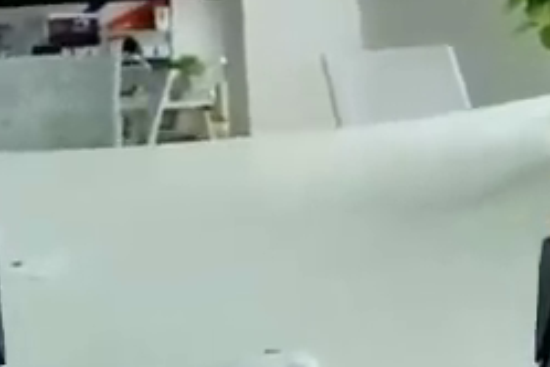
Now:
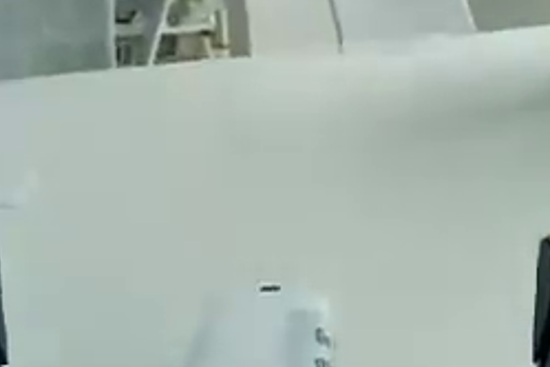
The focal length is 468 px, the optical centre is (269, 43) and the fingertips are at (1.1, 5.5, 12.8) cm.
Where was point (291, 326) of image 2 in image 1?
out of view
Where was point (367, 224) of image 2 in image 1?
[357, 297]
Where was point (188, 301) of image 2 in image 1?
[202, 359]
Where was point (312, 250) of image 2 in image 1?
[310, 318]
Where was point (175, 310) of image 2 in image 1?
[191, 366]
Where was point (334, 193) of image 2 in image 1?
[329, 270]
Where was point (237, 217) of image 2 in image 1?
[242, 291]
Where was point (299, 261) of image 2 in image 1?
[296, 328]
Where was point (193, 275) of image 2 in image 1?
[205, 338]
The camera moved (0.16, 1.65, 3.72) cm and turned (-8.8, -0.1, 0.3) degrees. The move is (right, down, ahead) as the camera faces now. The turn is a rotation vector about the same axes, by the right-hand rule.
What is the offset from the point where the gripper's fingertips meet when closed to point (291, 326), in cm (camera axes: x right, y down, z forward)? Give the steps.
In image 1: out of view, so can't triangulate
Depth ≈ 9.6 cm
Right of the camera ≈ 0.5 cm
Down from the camera ≈ 6.7 cm
Offset = (right, down, depth) − fingertips = (0.5, 6.7, 9.6) − (1.1, 5.5, 12.8) = (-0.6, 1.2, -3.2) cm
Would closing now pinch that exact spot? maybe
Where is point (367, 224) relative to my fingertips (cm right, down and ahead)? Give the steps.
In image 1: (357, 297)
Lens distortion: too large to triangulate
Depth ≈ 21.7 cm
Right of the camera ≈ 4.9 cm
Down from the camera ≈ 9.0 cm
Offset = (right, down, depth) − fingertips = (4.9, 9.0, 21.7) − (1.1, 5.5, 12.8) = (3.8, 3.5, 8.9) cm
Would closing now pinch that exact spot? no
